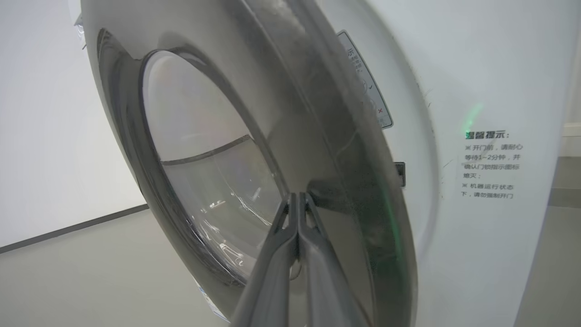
Q1. Now determine: the spot at pixel (482, 163) or the spot at pixel (426, 210), which is farther from the camera?
A1. The spot at pixel (426, 210).

Q2. Now determine: the spot at pixel (99, 220) or the spot at pixel (529, 148), which is farther from the camera?
A2. The spot at pixel (99, 220).

Q3. Now determine: the spot at pixel (81, 266) or the spot at pixel (446, 96), which is farther from the camera?
A3. The spot at pixel (81, 266).

